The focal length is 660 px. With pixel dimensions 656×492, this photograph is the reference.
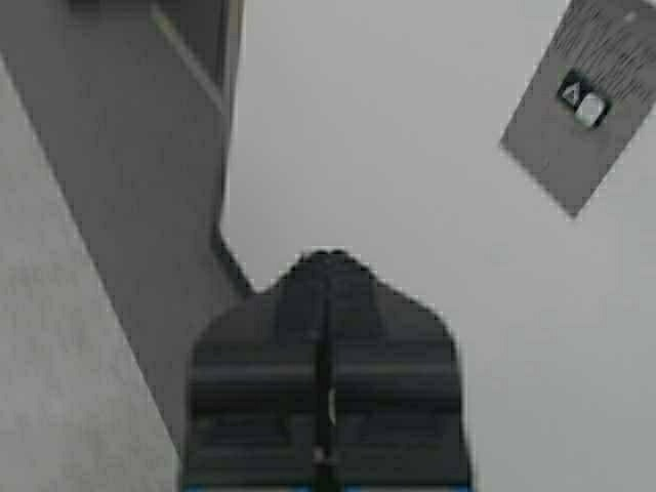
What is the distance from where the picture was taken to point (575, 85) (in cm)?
51.3

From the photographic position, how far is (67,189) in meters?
1.514

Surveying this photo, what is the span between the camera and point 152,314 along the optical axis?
1363mm

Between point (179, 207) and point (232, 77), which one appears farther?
point (179, 207)

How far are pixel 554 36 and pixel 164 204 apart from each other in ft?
3.927

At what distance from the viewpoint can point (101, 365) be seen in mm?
1268

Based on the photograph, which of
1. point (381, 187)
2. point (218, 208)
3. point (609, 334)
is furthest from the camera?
point (218, 208)

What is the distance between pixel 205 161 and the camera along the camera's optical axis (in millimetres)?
1681

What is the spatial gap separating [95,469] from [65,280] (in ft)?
1.322

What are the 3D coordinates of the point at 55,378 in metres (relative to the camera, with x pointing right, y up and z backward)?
(-0.544, -0.269, -1.232)

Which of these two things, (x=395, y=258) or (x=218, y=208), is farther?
(x=218, y=208)

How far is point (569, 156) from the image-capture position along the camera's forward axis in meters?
0.536

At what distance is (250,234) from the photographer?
1171 millimetres

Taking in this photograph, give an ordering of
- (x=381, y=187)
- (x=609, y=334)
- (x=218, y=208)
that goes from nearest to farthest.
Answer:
(x=609, y=334)
(x=381, y=187)
(x=218, y=208)

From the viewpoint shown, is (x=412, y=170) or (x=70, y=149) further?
(x=70, y=149)

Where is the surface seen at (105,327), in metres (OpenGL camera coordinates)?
(-0.485, -0.187, -1.318)

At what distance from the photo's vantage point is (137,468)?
1.171 meters

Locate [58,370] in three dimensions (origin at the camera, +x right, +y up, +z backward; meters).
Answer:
(-0.543, -0.257, -1.243)

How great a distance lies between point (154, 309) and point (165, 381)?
0.166m

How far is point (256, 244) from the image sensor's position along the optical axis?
115.8cm

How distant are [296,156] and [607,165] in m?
0.518

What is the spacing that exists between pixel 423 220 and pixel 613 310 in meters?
0.243

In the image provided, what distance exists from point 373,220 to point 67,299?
0.806 meters
